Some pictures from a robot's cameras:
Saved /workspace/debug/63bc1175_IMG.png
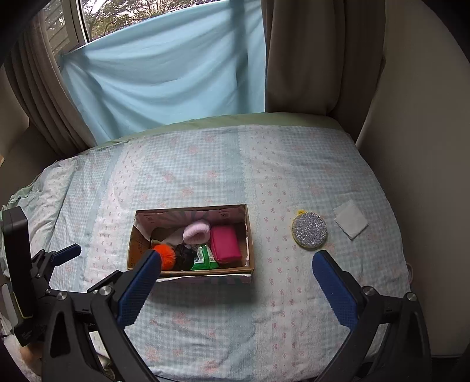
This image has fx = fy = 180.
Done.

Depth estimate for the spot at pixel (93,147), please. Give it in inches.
33.1 inches
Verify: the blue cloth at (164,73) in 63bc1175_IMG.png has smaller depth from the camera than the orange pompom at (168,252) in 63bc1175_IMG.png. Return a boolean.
False
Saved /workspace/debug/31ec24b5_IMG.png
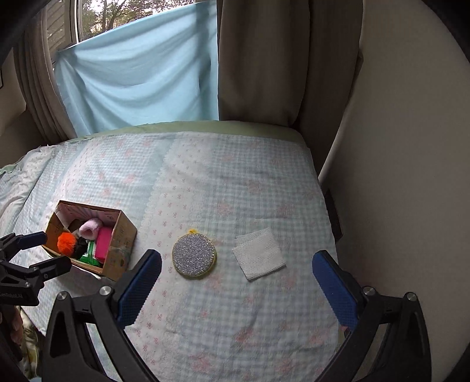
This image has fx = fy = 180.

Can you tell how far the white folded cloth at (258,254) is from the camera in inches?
16.1 inches
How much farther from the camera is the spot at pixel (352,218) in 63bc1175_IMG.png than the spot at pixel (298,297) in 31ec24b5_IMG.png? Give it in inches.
5.5 inches
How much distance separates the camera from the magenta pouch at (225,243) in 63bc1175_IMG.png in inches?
17.7 inches
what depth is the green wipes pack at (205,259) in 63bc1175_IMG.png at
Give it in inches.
17.3 inches
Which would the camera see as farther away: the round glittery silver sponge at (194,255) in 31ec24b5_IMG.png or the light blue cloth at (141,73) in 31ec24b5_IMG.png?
The light blue cloth
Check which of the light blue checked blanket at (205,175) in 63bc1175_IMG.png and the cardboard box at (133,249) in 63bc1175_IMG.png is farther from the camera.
The light blue checked blanket
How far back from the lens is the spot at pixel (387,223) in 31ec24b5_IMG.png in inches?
14.7 inches
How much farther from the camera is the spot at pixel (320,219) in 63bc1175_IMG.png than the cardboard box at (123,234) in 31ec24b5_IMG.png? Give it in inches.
4.3 inches
